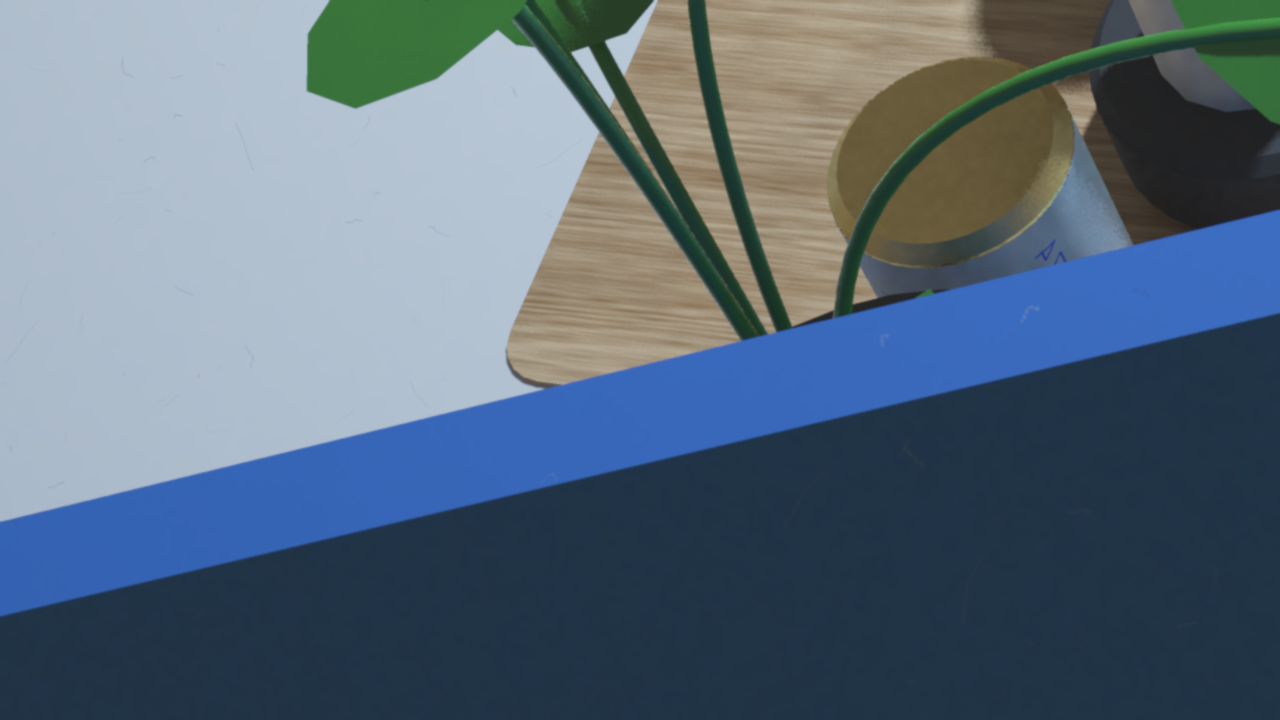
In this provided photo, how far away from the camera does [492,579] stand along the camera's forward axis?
74.5cm

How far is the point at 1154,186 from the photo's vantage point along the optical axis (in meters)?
1.23

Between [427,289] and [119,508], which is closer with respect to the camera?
[119,508]

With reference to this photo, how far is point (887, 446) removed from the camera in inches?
28.19

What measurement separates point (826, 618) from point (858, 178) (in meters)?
0.38

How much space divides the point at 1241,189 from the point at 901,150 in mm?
123

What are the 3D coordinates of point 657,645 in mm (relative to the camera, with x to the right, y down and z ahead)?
(3, 49, 762)

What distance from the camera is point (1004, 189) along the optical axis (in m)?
1.11

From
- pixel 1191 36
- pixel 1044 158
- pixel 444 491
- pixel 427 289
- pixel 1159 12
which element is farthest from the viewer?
pixel 427 289

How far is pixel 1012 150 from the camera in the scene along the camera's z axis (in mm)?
1114

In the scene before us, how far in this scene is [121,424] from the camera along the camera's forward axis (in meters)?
1.34

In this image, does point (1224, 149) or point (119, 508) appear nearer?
point (119, 508)

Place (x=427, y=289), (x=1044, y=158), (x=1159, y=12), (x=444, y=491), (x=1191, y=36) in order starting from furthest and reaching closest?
(x=427, y=289) → (x=1159, y=12) → (x=1044, y=158) → (x=1191, y=36) → (x=444, y=491)

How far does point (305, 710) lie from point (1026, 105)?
0.40 meters

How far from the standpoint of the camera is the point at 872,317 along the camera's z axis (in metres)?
0.72

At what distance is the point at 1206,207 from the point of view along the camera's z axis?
3.989 feet

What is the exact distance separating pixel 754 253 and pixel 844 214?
0.15 meters

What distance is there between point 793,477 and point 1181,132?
20.07 inches

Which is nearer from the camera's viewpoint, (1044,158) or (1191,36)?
(1191,36)

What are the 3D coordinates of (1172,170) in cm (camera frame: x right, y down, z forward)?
(14.6, -5.2, 120.9)

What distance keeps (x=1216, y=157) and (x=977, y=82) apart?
0.10 m

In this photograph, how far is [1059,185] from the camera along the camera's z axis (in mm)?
1107

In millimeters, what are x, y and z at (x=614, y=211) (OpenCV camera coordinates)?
(-8, -44, 1318)
